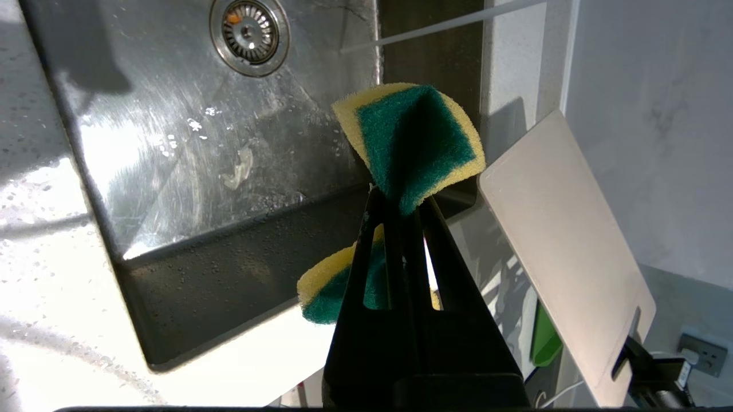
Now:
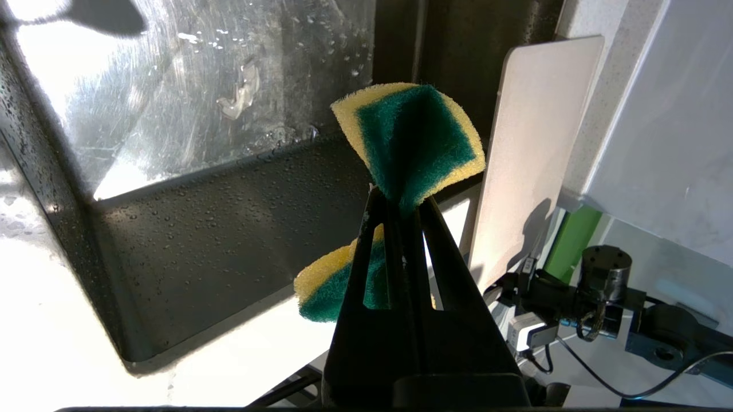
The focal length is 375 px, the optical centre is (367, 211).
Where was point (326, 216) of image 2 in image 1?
[309, 257]
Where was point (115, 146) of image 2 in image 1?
[141, 215]
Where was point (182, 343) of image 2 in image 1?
[190, 350]
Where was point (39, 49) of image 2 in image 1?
[93, 148]
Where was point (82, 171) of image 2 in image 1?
[115, 236]
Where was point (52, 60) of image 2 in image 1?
[100, 155]
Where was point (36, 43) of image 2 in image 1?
[91, 145]
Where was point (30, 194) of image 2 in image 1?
[94, 221]
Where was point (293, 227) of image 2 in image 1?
[282, 267]
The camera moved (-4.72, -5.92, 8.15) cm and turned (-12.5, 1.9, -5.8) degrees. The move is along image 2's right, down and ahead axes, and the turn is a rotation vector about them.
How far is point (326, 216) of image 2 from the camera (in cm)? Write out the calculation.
Same point in image 1: (309, 257)
Lens distortion: small
Corrected for the turn = (309, 257) rotated by (12.5, -1.9, 5.8) degrees = (296, 168)
Disparity in y = 168 - 216 = -48 px
Pixels from centre = 168 - 211 = -43 px
Depth = (focal length × move down - pixels from centre × move ahead) / disparity = (375 × (-5.92) - (-43) × 8.15) / (-48) = (-2220 - (-350.45)) / (-48) = -1869.55 / (-48) = 38.9 cm
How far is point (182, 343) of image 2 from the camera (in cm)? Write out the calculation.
Same point in image 1: (190, 350)
Lens distortion: small
Corrected for the turn = (190, 350) rotated by (12.5, -1.9, 5.8) degrees = (175, 246)
Disparity in y = 246 - 343 = -97 px
Pixels from centre = 246 - 211 = 35 px
Depth = (focal length × move down - pixels from centre × move ahead) / disparity = (375 × (-5.92) - 35 × 8.15) / (-97) = (-2220 - 285.25) / (-97) = -2505.25 / (-97) = 25.8 cm
